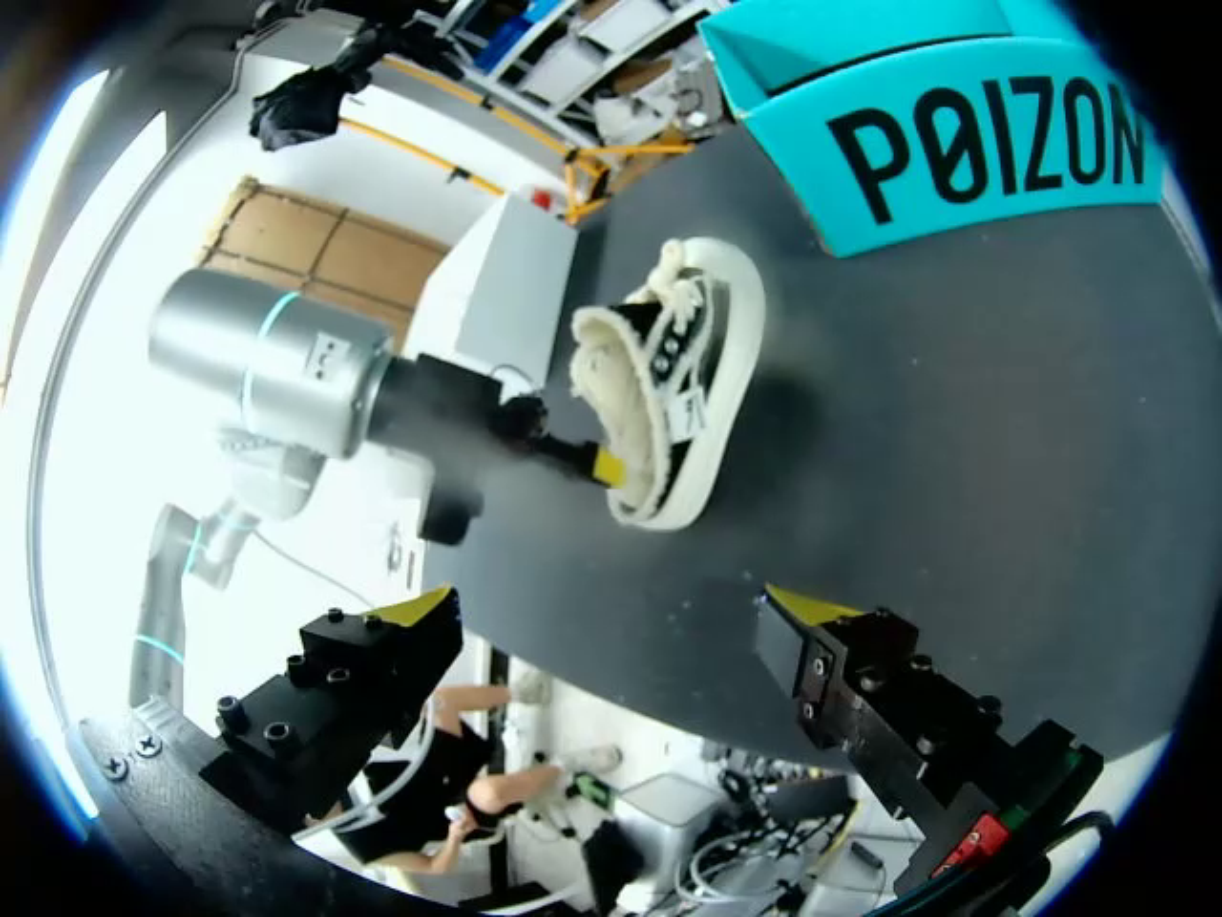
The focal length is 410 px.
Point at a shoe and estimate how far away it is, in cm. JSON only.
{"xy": [663, 362], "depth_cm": 26.7}
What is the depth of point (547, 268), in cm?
56.1
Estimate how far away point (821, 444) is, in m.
0.255
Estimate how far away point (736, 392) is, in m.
0.288
